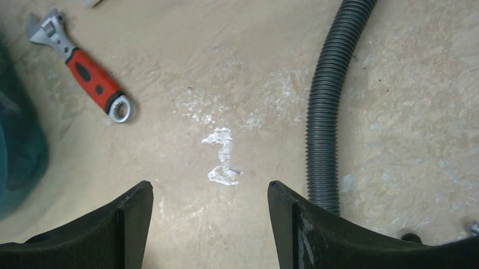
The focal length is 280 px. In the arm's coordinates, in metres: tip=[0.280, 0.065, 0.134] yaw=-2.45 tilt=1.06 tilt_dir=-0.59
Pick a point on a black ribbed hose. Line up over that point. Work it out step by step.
Black ribbed hose: at (352, 25)
Spot straight below the gripper: (271, 185)
Gap right in the picture ≈ 0.073 m
Gap up in the picture ≈ 0.125 m
Picture right, in the arm's axes = (cos(yaw), sin(yaw)) = (cos(-2.45), sin(-2.45)) = (-0.770, -0.638)
Picture up, in the arm's axes = (-sin(yaw), cos(yaw)) = (0.638, -0.770)
Move = gap right × picture right + gap up × picture up = 0.073 × (-0.770, -0.638) + 0.125 × (0.638, -0.770) = (0.024, -0.143) m
New position = tip + move = (0.280, 0.065) + (0.024, -0.143) = (0.304, -0.078) m
Length of the move = √(0.024² + (-0.143)²) = 0.145 m
Lined up before the move (within 0.02 m)? 0.145 ≥ 0.02, so no
